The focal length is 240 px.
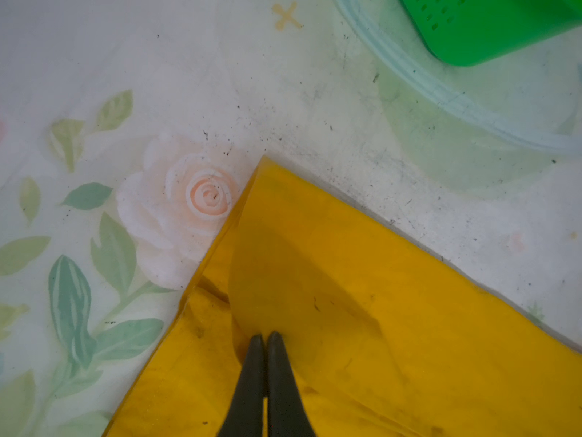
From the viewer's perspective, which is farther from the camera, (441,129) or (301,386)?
(441,129)

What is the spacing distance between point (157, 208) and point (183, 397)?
11.4cm

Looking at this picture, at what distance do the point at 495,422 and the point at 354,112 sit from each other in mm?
244

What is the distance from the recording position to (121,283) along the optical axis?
14.7cm

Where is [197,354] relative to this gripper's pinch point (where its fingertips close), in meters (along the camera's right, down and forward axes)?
(-0.047, 0.029, 0.052)

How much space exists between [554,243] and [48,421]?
391 millimetres

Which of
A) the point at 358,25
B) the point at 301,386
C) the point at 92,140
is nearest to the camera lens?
the point at 92,140

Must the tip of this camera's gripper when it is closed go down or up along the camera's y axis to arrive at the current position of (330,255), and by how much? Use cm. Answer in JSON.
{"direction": "up", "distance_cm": 2.4}

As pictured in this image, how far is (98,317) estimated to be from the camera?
14.4 centimetres

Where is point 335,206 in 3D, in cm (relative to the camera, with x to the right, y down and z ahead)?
(3.0, -0.8, 17.4)

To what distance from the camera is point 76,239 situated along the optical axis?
0.141 m

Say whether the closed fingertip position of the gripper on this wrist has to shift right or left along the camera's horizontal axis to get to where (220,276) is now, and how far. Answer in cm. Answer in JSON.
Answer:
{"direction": "left", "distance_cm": 3.7}

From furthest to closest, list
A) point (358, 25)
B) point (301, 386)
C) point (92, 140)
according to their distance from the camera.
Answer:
point (358, 25) → point (301, 386) → point (92, 140)

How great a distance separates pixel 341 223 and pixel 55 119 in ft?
0.640

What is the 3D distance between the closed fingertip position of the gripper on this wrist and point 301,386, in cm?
9.3

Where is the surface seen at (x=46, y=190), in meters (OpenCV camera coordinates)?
(-0.152, -0.016, 0.136)

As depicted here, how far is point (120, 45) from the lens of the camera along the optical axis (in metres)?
0.146

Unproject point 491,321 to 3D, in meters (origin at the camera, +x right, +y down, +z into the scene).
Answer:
(0.152, 0.073, 0.207)

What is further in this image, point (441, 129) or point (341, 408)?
point (441, 129)

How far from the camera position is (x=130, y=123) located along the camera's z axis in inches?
5.83

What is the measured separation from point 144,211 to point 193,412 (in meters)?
0.125

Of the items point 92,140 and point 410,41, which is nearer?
point 92,140

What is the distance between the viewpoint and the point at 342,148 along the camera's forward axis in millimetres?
184

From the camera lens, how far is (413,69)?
20.0cm

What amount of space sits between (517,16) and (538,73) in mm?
121

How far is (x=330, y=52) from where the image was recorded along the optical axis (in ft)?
0.598

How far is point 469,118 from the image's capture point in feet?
0.696
